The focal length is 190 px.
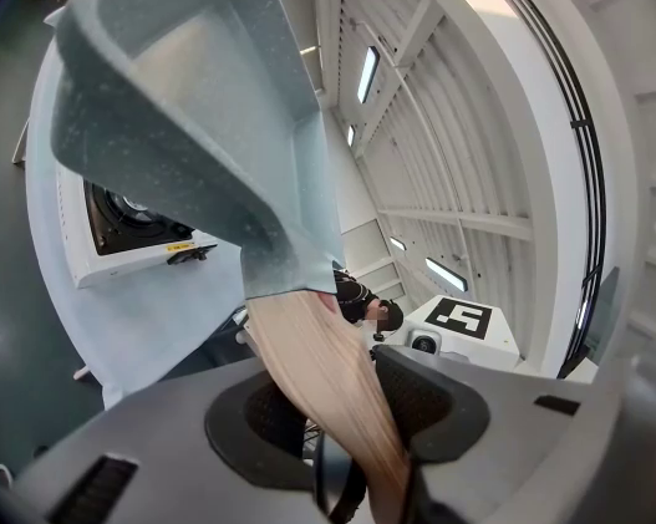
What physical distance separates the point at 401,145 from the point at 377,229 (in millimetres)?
2909

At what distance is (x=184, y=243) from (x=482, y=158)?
218.5 centimetres

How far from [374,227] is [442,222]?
3230mm

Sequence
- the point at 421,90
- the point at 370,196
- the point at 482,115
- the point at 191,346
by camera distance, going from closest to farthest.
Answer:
the point at 191,346
the point at 482,115
the point at 421,90
the point at 370,196

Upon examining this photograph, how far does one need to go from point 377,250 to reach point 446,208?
3.274 m

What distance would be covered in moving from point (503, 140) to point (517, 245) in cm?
99.7

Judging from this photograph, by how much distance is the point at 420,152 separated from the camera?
2321mm

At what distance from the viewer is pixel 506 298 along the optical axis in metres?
1.694

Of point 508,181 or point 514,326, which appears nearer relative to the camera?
point 508,181

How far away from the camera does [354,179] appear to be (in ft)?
17.197

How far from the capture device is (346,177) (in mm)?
5234

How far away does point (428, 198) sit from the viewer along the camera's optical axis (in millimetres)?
2725

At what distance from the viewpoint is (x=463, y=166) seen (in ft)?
5.251

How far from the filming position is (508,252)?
144.5 centimetres

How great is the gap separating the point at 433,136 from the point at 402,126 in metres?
0.797

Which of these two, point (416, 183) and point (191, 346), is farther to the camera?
point (416, 183)

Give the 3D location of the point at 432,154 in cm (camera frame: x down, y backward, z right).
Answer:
(-143.6, -206.4, 137.1)

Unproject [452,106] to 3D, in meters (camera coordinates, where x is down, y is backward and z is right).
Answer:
(-1.532, -1.270, 1.183)

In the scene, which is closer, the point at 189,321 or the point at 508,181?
the point at 189,321

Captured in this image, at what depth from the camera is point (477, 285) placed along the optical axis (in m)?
2.232

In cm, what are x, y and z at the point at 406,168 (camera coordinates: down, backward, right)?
(-170.2, -300.2, 139.9)

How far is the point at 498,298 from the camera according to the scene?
1.840 meters

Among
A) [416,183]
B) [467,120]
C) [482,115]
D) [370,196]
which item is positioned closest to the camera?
[482,115]
